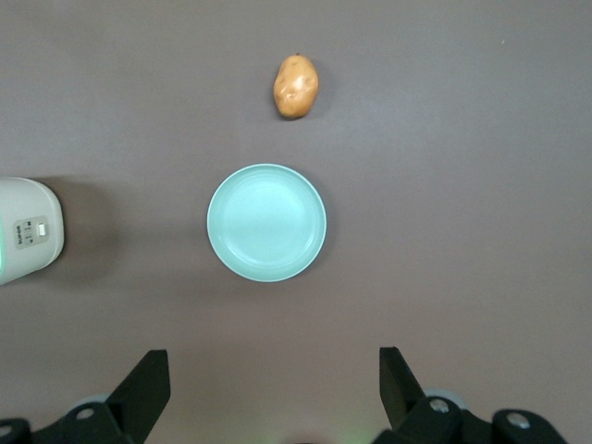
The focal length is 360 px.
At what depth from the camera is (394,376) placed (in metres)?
0.114

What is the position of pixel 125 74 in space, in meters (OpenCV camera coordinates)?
(-0.289, -0.245, 0.584)

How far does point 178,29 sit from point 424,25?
0.393m

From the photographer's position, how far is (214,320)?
0.644 m

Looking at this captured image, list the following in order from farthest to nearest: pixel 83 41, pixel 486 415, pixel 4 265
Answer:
pixel 486 415
pixel 83 41
pixel 4 265

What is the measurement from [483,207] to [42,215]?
2.365ft

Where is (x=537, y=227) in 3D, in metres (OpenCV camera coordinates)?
(0.407, 0.007, 0.605)

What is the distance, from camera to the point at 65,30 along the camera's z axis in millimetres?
576

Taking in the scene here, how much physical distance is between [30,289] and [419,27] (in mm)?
814

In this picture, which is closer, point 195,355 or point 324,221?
point 324,221

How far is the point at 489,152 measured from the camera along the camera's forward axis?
0.588 m

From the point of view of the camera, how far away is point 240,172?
0.578 meters

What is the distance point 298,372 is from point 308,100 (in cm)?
47.6

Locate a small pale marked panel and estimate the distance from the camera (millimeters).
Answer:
[31, 232], 536 millimeters

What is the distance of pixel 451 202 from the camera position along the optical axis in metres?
0.602

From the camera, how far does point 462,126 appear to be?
0.583 metres

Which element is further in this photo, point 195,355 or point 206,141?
point 195,355

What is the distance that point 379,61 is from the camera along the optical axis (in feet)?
1.872
